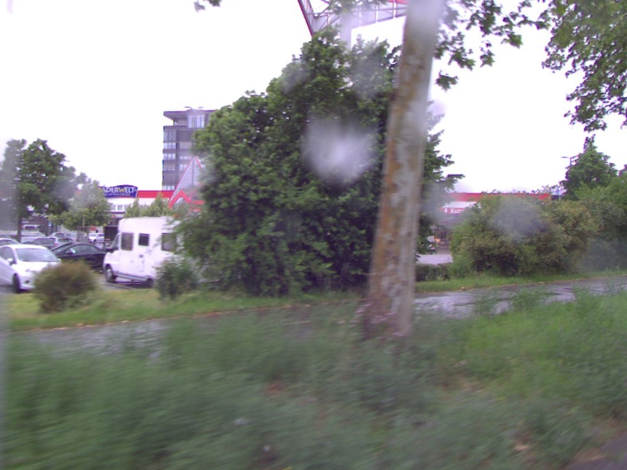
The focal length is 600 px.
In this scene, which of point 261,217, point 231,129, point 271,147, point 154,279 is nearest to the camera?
point 154,279

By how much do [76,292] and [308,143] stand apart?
6904 mm

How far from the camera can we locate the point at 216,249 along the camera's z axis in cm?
1356

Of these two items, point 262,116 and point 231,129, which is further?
point 262,116

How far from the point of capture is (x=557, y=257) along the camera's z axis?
25910 millimetres

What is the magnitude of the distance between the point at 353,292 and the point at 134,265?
657 inches

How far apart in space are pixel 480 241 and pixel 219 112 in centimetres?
1072

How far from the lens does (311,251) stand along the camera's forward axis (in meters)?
16.8

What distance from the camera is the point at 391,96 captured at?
5782mm

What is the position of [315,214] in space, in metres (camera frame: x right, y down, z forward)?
(0.02, -0.48, 14.77)

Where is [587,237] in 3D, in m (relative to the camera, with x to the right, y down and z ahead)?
(11.72, 0.07, 27.48)

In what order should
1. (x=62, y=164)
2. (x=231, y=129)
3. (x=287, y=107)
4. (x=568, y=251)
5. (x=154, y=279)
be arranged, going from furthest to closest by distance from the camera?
(x=62, y=164), (x=568, y=251), (x=287, y=107), (x=231, y=129), (x=154, y=279)

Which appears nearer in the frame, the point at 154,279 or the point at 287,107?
the point at 154,279

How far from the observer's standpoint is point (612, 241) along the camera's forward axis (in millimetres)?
30894

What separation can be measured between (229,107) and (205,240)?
5360 millimetres

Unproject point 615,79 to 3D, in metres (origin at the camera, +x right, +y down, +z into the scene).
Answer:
(8.12, -4.08, 17.32)

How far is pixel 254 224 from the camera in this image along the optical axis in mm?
13921

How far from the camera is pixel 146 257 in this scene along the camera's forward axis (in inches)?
817

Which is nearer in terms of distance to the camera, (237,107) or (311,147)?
(311,147)

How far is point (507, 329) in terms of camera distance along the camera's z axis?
8964 millimetres

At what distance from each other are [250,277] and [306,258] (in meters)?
1.39

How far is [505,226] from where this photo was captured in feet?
74.3

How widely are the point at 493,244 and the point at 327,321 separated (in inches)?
649
